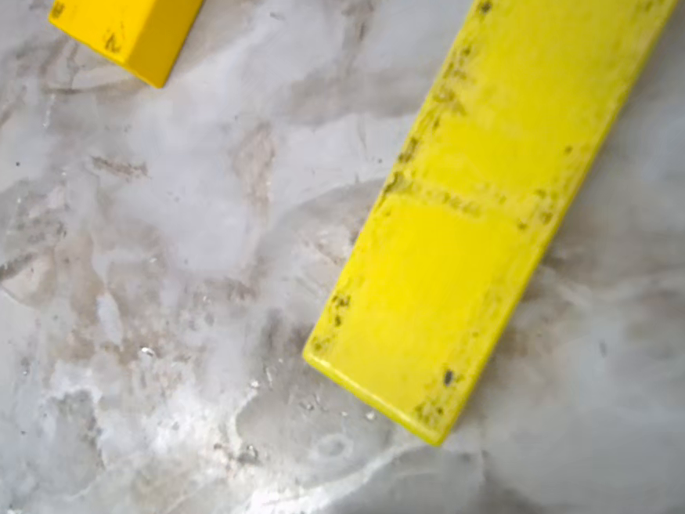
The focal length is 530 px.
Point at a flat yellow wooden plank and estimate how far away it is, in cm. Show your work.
Location: (512, 145)
Edge pixels: (429, 92), (586, 174)
Size in the image = sqrt((586 - 429)^2 + (174 - 92)^2) = 177 px
Actual size ≈ 2.8 cm
Distance from the camera = focal length * actual size / size in the image = 530 * 2.8 / 177 = 8.4 cm
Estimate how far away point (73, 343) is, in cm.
13.7
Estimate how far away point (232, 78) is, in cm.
12.4
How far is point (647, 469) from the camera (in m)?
0.087
